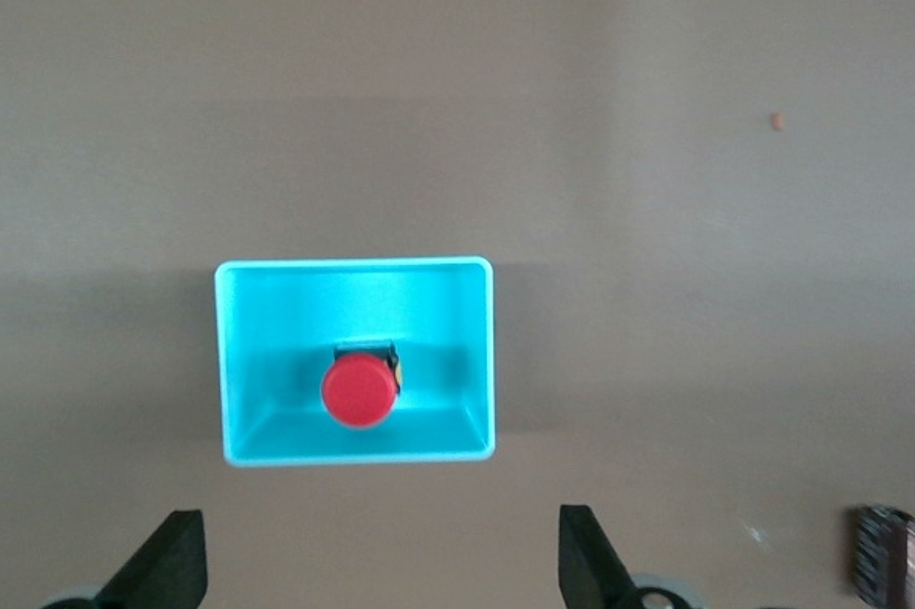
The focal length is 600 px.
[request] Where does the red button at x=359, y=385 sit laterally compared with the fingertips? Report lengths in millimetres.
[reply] left by 23
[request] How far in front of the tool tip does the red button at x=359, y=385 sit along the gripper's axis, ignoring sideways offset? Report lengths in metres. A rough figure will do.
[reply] 0.14
